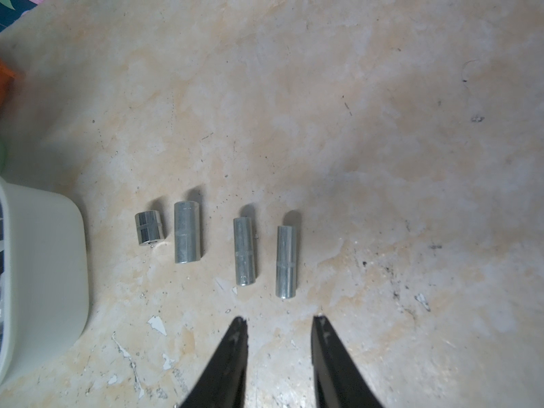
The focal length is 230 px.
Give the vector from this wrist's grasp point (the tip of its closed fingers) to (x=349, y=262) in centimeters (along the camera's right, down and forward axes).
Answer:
(5.6, -0.9, 7.2)

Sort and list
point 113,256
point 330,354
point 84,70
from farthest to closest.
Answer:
point 84,70 → point 113,256 → point 330,354

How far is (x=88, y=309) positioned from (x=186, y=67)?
23.5 centimetres

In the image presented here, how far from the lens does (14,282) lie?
15.8cm

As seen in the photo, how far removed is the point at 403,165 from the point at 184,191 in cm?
18.2

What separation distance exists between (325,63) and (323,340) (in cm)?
19.3

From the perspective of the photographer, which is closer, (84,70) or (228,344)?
(228,344)

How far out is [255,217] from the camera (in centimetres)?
19.0

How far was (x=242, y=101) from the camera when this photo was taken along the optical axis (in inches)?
8.11

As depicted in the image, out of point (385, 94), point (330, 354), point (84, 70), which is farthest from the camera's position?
point (84, 70)

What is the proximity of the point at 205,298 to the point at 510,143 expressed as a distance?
0.245 metres

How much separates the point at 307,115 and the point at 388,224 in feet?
0.333

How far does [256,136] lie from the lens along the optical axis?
19.8 cm

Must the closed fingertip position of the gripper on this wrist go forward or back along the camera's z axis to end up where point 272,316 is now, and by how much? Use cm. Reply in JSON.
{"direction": "forward", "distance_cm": 8.1}

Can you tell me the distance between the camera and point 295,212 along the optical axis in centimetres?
18.2

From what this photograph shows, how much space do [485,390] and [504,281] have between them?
0.205 feet

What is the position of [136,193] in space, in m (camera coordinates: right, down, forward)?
(-0.133, -0.009, 0.224)

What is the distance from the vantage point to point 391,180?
16.7 centimetres

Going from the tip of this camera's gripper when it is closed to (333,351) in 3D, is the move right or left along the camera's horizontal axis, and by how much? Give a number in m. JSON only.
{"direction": "right", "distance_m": 0.018}

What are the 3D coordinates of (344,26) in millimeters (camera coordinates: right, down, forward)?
(61, -140, 190)

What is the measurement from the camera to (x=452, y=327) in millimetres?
148

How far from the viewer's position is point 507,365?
0.455 feet

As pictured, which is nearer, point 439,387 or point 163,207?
point 439,387

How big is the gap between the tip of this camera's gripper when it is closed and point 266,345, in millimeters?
95

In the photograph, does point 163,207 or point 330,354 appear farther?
point 163,207

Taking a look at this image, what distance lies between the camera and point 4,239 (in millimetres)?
161

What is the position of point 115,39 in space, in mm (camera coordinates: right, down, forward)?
(-181, -177, 260)
